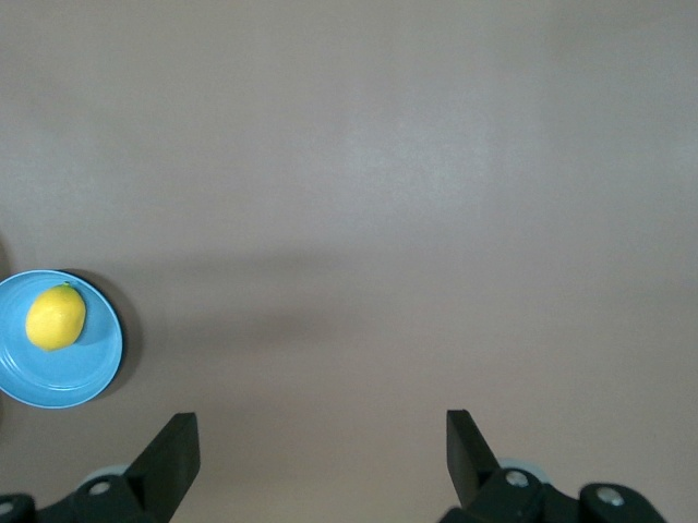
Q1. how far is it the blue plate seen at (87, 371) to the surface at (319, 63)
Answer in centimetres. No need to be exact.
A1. about 54 centimeters

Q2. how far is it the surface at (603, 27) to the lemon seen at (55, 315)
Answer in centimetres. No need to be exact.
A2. about 82 centimeters

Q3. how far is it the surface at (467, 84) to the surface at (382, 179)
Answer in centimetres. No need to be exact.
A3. about 17 centimeters

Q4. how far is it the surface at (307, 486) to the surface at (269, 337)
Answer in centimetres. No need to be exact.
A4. about 24 centimeters

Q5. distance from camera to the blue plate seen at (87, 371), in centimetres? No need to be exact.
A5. about 60 centimeters

